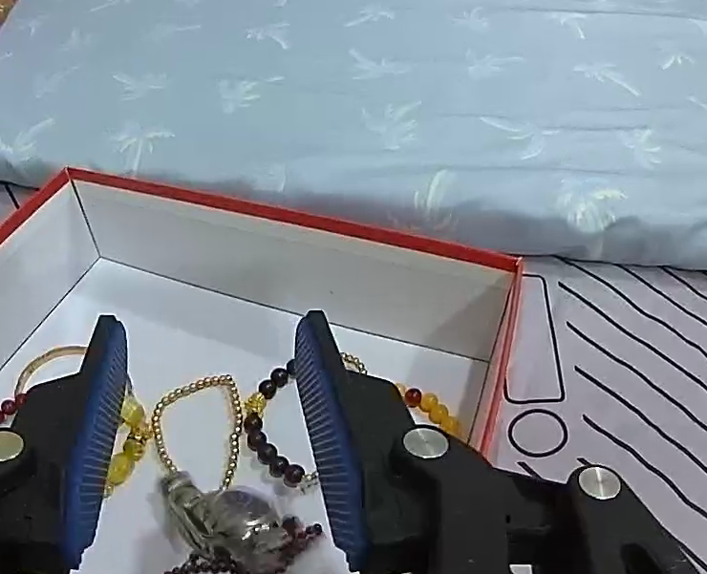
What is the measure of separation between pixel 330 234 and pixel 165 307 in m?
0.104

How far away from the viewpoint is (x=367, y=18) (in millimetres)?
456

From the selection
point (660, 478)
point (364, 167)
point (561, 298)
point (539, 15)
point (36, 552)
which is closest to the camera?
point (36, 552)

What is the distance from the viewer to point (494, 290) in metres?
0.239

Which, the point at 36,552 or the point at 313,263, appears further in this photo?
the point at 313,263

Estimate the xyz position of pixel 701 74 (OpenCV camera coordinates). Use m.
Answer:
(0.297, -0.152, 0.404)

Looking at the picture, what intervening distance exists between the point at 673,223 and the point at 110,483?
0.984 ft

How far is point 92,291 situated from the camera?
0.302m

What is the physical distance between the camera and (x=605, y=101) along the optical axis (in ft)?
1.205

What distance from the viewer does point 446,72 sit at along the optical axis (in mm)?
393

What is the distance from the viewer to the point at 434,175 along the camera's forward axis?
31.1 cm

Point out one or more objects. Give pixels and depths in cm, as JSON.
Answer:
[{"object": "silver metal watch", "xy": [222, 511], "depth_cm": 21.5}]

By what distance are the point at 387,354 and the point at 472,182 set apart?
10.2 cm

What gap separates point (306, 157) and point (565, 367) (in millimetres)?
179

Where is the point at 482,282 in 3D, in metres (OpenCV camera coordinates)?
(0.053, -0.001, 0.239)

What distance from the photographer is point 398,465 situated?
8.3 cm

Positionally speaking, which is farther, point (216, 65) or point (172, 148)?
point (216, 65)

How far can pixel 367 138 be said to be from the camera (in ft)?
1.101
